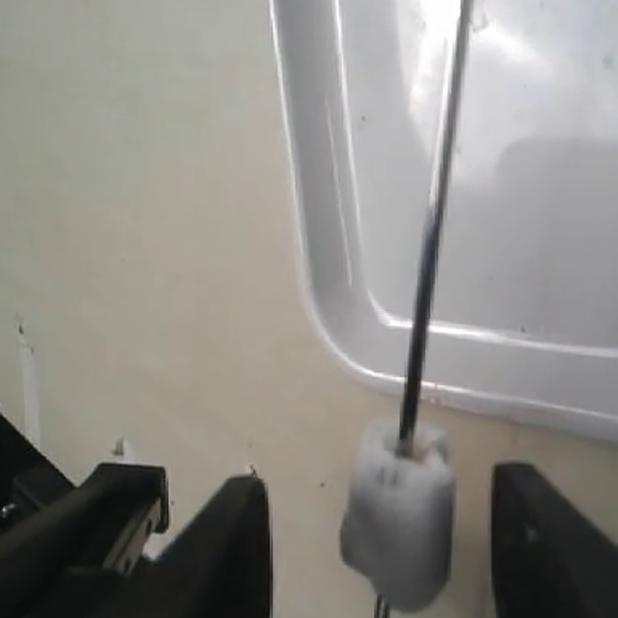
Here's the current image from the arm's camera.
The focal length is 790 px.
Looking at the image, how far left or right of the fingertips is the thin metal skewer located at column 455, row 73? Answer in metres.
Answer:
right: 0.020 m
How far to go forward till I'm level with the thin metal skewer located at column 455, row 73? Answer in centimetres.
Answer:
10.0 cm
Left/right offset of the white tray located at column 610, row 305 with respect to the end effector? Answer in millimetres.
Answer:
right: 51 mm
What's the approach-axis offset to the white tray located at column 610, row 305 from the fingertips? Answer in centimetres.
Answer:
6.2 cm
